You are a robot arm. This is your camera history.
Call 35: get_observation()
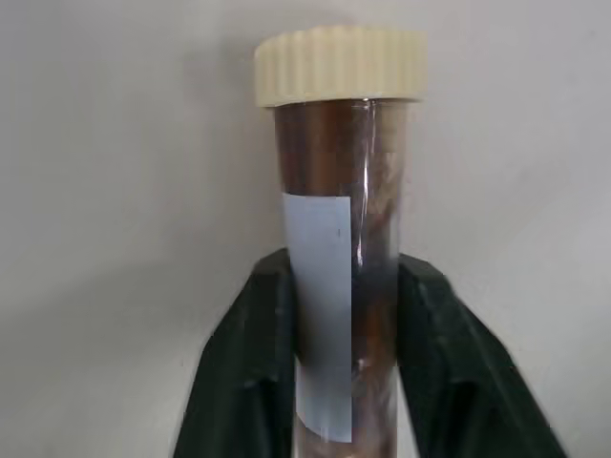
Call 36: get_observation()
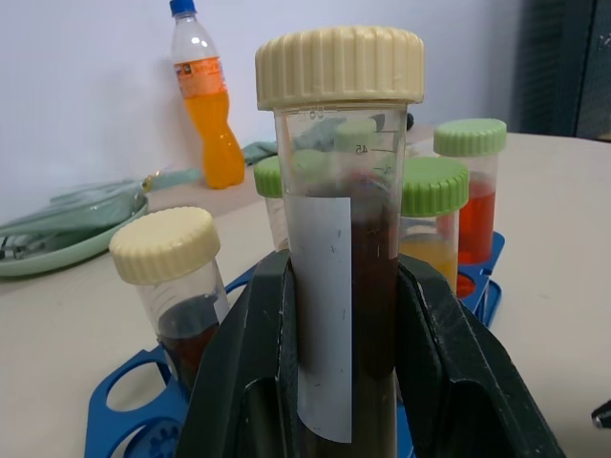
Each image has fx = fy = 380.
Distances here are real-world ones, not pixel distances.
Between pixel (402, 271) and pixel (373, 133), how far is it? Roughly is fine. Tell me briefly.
It comes to 3 cm.
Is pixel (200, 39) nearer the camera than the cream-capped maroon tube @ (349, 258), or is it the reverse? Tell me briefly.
Pretty sure it's the cream-capped maroon tube @ (349, 258).
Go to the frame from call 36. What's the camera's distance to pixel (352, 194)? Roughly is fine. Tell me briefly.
7 cm or so.
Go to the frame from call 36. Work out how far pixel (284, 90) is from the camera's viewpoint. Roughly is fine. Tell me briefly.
Somewhere near 7 cm.
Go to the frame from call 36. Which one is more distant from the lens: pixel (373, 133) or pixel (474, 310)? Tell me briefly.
Looks like pixel (474, 310).
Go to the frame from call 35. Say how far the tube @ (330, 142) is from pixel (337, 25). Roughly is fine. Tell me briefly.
About 4 cm, straight-line.
